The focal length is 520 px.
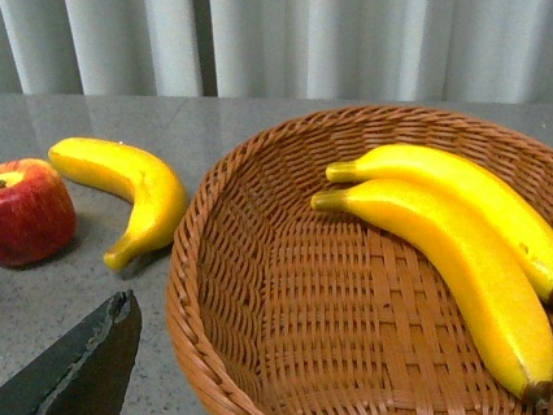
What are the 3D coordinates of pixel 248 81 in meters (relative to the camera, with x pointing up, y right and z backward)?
(0.162, -0.035, -0.655)

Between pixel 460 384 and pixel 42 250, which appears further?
pixel 42 250

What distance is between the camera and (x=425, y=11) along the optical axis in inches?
22.88

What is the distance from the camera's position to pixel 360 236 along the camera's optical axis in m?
0.36

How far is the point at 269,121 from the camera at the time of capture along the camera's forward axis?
57.6 centimetres

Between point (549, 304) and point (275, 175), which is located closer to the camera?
point (549, 304)

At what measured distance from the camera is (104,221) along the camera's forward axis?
16.23 inches

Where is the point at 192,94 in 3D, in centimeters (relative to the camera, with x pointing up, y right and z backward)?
(14.5, -10.6, -65.6)

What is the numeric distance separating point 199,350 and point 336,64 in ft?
1.61

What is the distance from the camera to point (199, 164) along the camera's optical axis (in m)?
0.49

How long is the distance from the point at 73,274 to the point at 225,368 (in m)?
0.20

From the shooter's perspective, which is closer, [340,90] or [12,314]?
[12,314]

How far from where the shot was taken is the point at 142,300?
33.5cm

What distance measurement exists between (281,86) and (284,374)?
1.565 feet

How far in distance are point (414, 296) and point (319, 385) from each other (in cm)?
8.8

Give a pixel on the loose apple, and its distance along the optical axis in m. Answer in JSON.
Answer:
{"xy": [14, 210], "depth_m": 0.335}

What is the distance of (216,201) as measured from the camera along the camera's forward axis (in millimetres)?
313

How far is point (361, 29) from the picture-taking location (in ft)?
2.07
